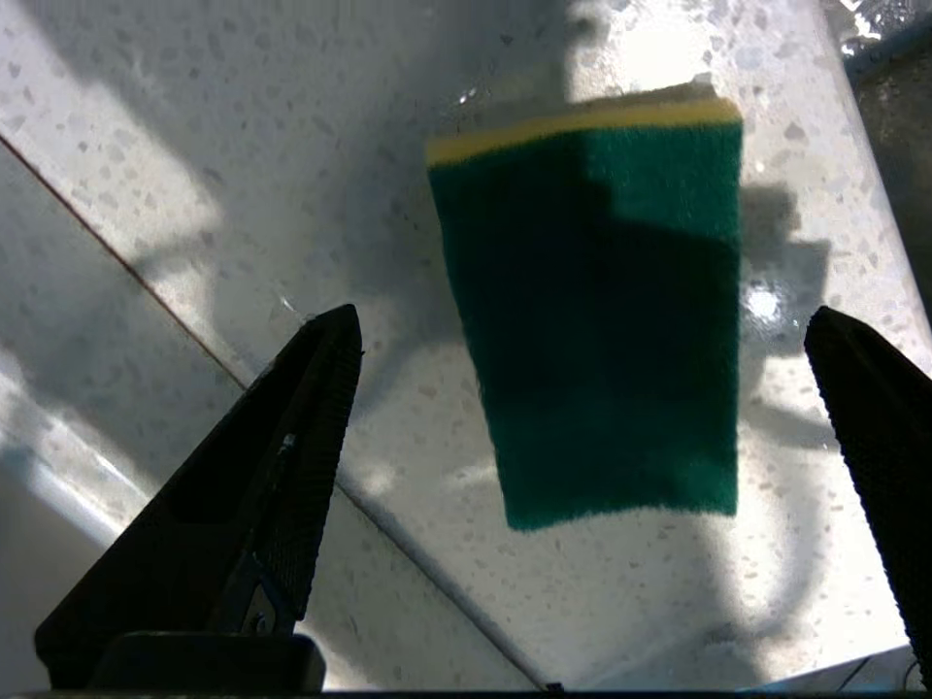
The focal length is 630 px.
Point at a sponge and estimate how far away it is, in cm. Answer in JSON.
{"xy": [597, 319], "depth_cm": 13.0}
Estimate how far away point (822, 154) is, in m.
0.127
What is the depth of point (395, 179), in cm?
13.0
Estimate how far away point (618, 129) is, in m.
0.114
